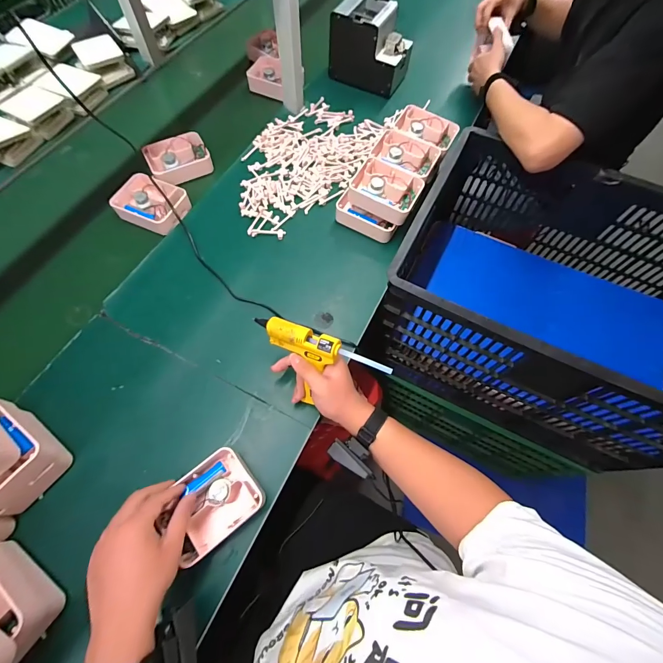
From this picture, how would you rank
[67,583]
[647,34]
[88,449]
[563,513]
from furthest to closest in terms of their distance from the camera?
[563,513] > [647,34] > [88,449] > [67,583]

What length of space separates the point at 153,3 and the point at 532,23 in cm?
110.6

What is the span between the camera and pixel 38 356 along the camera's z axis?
25.64 inches

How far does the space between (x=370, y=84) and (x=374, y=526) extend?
41.04 inches

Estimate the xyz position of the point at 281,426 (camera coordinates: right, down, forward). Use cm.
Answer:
(-8.1, 15.4, 55.1)

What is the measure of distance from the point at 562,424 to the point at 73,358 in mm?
954

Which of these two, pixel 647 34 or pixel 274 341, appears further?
pixel 647 34

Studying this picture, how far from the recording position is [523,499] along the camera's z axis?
46.65 inches

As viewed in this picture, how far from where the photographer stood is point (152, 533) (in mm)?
395

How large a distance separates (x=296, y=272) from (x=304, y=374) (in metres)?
0.257

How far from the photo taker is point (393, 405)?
3.857 feet

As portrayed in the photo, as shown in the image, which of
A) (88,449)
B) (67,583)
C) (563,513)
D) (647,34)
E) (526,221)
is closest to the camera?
(67,583)

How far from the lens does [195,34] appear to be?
1025 millimetres

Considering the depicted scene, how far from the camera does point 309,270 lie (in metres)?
0.685

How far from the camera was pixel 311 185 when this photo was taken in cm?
74.8

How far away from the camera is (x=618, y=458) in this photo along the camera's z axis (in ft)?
2.425

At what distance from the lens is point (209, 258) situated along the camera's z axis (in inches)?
26.24

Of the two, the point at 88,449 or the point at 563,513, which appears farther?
the point at 563,513

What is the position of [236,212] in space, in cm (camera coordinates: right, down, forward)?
(-19.7, -24.8, 70.8)

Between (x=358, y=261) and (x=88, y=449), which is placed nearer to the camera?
(x=88, y=449)

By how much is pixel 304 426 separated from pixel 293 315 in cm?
20.0

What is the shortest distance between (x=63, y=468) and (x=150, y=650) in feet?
0.909

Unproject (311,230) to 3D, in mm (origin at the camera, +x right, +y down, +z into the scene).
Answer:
(-42, -213, 716)
